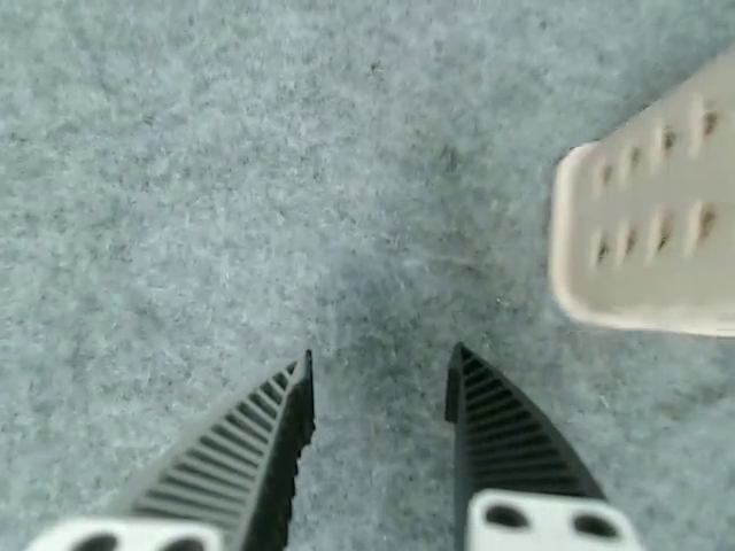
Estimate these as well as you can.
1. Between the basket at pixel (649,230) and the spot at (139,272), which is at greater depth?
The spot at (139,272).
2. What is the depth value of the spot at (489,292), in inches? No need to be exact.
7 in.
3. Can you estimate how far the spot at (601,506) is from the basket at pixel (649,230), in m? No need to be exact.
0.09 m.
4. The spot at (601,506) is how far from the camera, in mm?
75 mm.
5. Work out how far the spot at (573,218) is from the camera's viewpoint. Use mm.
183 mm.
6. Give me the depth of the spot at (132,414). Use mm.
175 mm.
